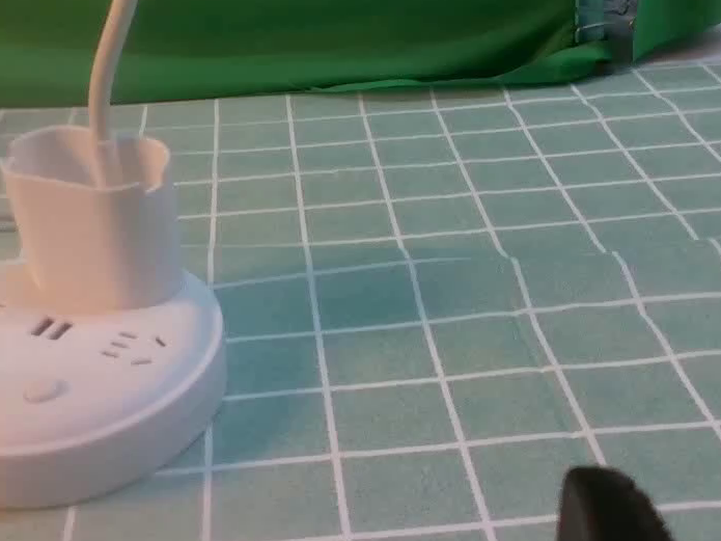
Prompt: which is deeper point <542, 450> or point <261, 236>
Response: point <261, 236>

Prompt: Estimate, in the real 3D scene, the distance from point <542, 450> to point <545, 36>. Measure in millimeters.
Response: 352 millimeters

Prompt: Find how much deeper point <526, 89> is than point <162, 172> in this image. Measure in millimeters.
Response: 268 millimeters

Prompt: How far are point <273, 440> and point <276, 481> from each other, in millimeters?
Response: 22 millimeters

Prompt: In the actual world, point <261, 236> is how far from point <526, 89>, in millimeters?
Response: 241 millimeters

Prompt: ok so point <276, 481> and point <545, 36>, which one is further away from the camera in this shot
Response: point <545, 36>

